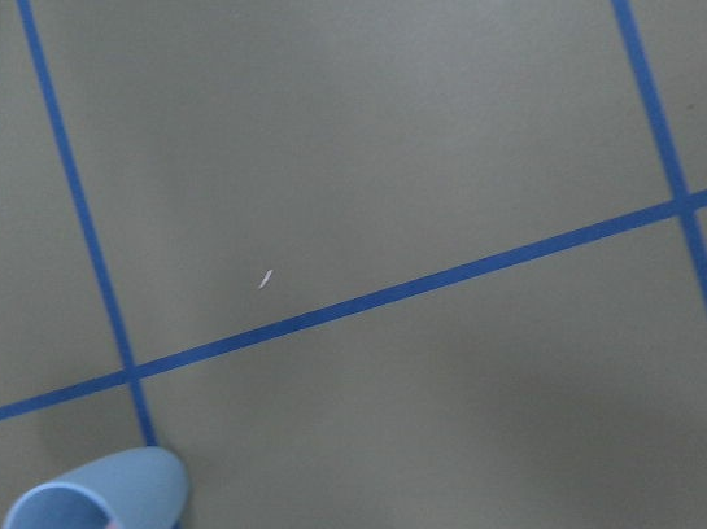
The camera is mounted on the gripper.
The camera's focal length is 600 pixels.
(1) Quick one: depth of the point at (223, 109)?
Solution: roughly 16.9 in
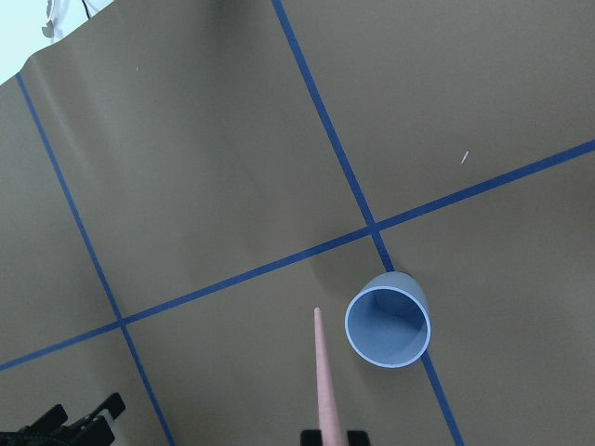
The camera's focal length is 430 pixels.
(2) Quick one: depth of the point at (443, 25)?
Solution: roughly 17.5 in
